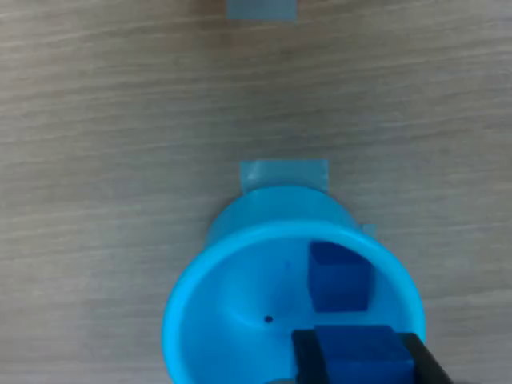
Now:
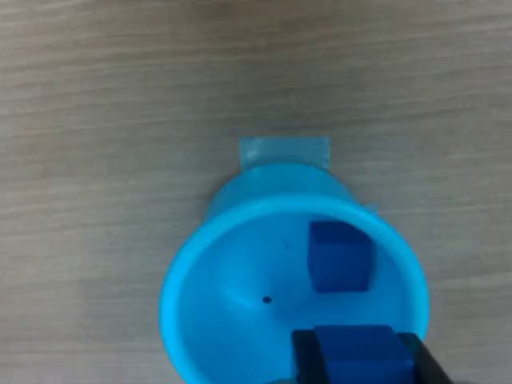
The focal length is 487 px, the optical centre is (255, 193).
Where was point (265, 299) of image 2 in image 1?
[266, 318]
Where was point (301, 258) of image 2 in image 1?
[302, 278]
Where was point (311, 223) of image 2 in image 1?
[311, 245]
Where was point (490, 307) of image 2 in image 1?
[490, 324]
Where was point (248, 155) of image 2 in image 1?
[249, 178]
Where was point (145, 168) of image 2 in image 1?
[148, 191]
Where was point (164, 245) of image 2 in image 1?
[167, 266]
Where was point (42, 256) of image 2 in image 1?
[47, 278]
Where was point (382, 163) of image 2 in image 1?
[381, 184]
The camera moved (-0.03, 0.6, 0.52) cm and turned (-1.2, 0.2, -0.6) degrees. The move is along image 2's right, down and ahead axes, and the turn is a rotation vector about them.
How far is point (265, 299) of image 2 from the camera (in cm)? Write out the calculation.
Same point in image 1: (266, 318)
Lens distortion: small
Without the rotation = (266, 318) rotated by (1.2, -0.2, 0.6) degrees = (263, 307)
Parallax in y = 307 − 299 = 8 px, too small to triangulate
Estimated depth ≈ 25.6 cm
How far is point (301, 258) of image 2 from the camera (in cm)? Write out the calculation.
Same point in image 1: (302, 278)
Lens distortion: small
Without the rotation = (302, 278) rotated by (1.2, -0.2, 0.6) degrees = (299, 268)
Parallax in y = 268 − 258 = 10 px
Pixels from centre = 268 − 193 = 75 px
Depth = (focal length × move down − pixels from centre × move ahead) ÷ parallax = (487 × 0.6 − 75 × 0.52) ÷ 10 = (292.2 − 39) ÷ 10 = 253.2 ÷ 10 = 25.3 cm
